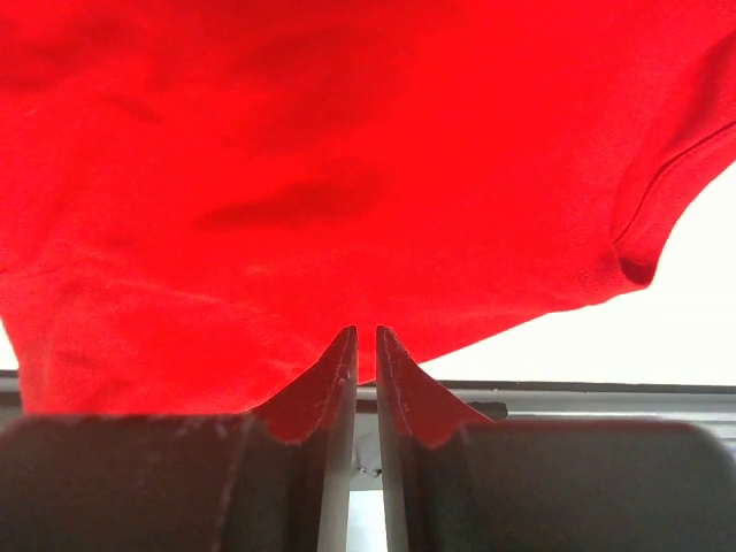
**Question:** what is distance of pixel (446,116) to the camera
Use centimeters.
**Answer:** 15.6 centimetres

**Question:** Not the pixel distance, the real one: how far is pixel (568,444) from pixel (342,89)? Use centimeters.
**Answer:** 13.8 centimetres

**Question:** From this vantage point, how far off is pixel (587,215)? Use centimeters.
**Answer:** 19.0 centimetres

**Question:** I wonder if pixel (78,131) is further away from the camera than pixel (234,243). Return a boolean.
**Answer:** False

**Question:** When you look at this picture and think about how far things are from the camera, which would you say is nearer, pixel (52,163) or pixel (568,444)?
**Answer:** Pixel (568,444)

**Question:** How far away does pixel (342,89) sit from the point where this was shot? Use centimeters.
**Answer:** 14.6 centimetres

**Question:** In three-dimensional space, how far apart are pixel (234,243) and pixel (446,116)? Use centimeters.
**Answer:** 9.8 centimetres

